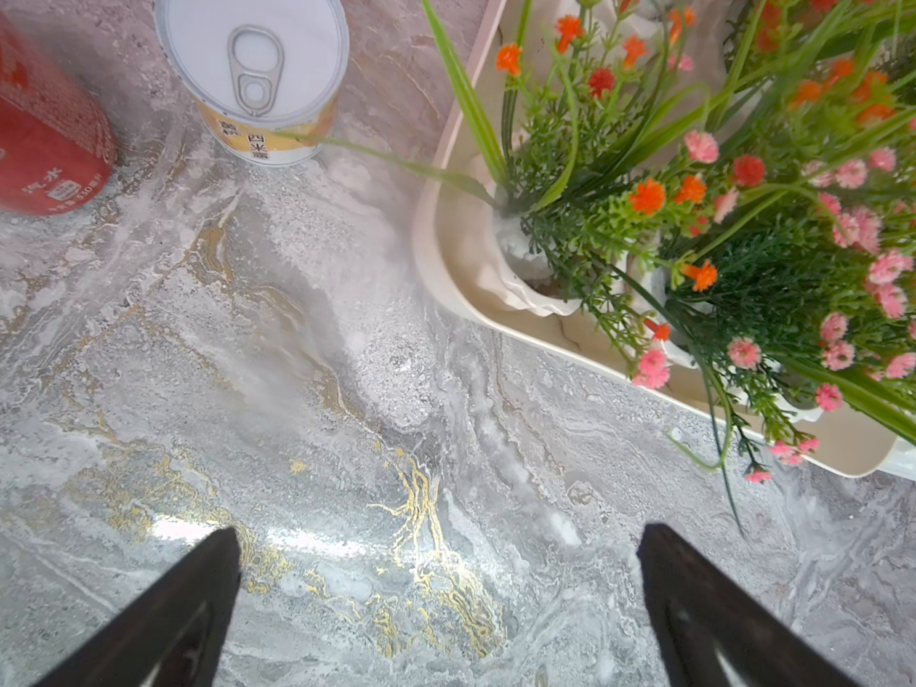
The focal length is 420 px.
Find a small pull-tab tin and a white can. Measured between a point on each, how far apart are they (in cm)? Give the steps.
Small pull-tab tin: pixel (255, 82), depth ~ 17.4 cm
White can: pixel (251, 26), depth ~ 17.2 cm
Difference in the image plane ~ 2.1 cm
Depth difference = 17.4 - 17.2 = 0.2 cm
Straight-line distance = sqrt(difference in the image plane**2 + depth difference**2) = sqrt(2.1**2 + 0.2**2) = 2.1 cm
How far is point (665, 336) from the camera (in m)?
0.15
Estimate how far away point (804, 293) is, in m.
0.17
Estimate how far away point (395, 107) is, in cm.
25.1
